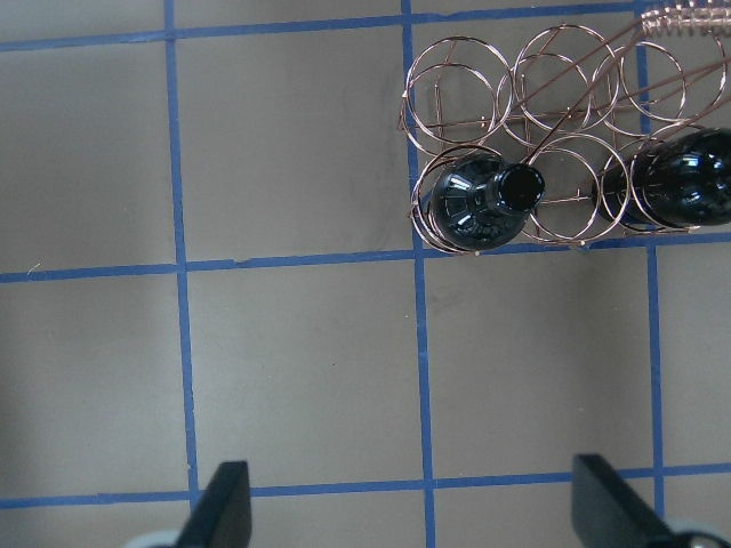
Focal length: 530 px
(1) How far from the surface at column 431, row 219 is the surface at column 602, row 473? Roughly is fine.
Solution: Roughly 299 millimetres.
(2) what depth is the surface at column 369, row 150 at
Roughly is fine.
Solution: It's about 542 millimetres away.
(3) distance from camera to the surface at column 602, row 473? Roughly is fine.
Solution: Close to 131 millimetres.
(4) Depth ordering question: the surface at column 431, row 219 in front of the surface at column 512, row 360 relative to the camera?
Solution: Yes
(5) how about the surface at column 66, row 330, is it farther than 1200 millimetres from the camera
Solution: No
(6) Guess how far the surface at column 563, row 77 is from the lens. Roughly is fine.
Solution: The depth is 539 millimetres.
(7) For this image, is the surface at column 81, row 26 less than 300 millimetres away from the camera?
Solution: No
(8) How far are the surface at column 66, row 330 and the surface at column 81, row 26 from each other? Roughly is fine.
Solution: I'd say 315 millimetres.
